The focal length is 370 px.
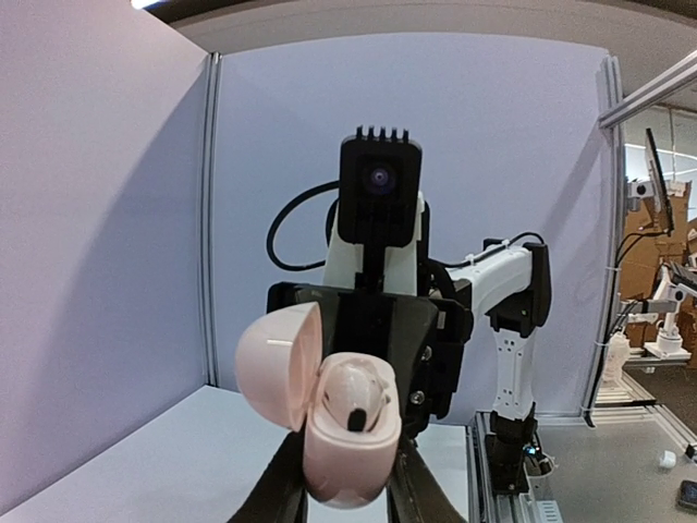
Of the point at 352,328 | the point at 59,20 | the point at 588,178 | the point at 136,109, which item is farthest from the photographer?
the point at 588,178

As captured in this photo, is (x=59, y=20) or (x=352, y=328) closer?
(x=352, y=328)

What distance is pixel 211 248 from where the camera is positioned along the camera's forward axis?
3.202 feet

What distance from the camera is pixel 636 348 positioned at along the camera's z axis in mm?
1114

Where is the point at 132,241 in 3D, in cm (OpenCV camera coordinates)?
(-45.8, -3.1, 70.9)

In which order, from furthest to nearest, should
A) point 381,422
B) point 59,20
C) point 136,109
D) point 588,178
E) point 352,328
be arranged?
point 588,178 > point 136,109 > point 59,20 > point 352,328 > point 381,422

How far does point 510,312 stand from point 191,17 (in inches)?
125.59

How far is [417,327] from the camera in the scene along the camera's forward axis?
153 millimetres

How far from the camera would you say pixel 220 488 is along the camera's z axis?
1.785ft

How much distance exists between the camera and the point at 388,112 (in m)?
0.820

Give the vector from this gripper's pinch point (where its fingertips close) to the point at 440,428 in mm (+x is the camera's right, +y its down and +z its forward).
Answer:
(220, 347, 685)

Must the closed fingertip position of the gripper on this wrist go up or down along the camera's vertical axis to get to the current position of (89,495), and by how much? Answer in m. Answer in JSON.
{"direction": "down", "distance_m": 0.363}

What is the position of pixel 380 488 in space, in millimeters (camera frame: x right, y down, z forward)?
(8, 50, 69)

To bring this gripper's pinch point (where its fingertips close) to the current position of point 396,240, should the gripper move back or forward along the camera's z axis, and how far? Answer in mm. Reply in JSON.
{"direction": "forward", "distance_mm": 80}

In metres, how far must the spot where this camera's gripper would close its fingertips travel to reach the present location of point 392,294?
0.094

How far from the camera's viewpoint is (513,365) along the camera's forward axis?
0.514 meters

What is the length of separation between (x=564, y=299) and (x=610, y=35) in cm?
229.0

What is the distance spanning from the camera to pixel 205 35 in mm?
2440

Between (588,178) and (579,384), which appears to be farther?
(579,384)

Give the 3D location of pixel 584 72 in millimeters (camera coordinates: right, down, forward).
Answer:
(571, -438, 686)

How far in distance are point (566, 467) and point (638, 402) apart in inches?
17.05

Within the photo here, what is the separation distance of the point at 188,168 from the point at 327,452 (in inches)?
37.48

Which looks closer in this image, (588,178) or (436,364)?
(436,364)

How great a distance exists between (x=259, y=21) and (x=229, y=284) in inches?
90.05

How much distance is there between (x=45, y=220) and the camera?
48.5 centimetres

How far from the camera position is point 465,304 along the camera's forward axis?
32.0 cm

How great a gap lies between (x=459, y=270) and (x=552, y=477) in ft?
1.742
